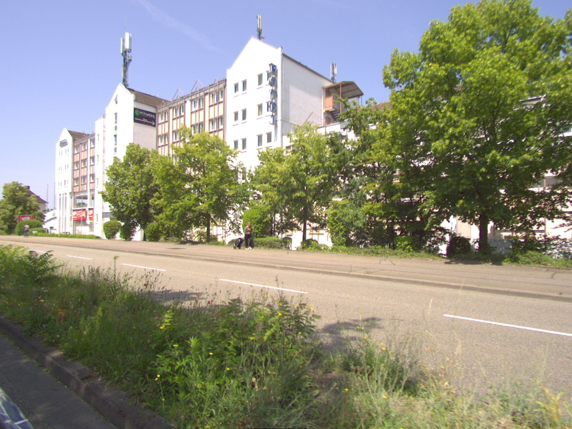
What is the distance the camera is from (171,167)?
2444cm

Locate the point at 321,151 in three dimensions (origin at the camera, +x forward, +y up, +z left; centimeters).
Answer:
(1880, 322, -187)

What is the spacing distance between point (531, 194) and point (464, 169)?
4998 millimetres

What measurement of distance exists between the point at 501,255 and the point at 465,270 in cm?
254

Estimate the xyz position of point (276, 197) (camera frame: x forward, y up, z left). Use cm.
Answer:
(1971, 91, 55)

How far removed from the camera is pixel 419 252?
16318mm

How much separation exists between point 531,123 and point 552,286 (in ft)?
18.6

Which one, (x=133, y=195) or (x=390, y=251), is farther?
(x=133, y=195)

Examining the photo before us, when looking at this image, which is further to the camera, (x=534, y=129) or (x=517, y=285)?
(x=534, y=129)

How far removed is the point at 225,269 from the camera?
42.9 feet

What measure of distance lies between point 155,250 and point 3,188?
180ft

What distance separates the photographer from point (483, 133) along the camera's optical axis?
523 inches

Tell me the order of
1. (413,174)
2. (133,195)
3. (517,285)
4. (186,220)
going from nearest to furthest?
1. (517,285)
2. (413,174)
3. (186,220)
4. (133,195)

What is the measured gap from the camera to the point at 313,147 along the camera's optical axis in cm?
1892

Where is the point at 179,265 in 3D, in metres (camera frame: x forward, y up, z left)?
(14.26, -1.99, 4.30)

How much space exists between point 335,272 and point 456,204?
6.11 m

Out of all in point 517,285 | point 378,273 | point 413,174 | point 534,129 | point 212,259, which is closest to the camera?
point 517,285

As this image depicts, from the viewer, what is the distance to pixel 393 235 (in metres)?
17.4

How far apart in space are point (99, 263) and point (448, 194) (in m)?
14.2

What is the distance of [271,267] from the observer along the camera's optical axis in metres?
13.6

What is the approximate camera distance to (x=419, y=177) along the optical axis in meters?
17.6

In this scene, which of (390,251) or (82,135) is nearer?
(390,251)

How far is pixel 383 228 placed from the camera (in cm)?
1713
